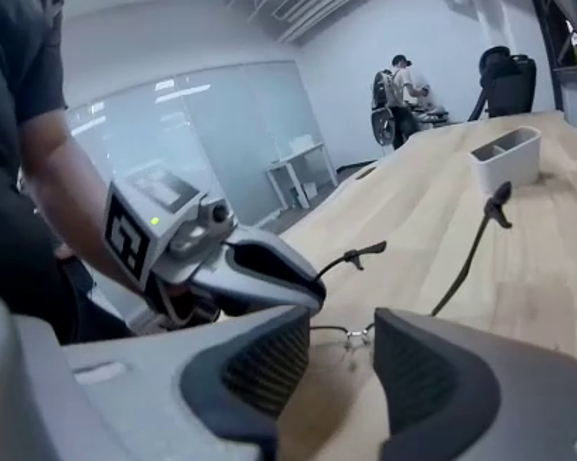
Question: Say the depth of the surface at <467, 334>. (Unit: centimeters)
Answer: 5.6 cm

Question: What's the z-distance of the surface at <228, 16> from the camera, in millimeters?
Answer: 2534 mm

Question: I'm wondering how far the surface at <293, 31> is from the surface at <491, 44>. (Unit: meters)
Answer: 3.173 m

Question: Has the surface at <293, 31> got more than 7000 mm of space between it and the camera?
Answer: no

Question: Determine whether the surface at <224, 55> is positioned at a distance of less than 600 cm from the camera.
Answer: yes

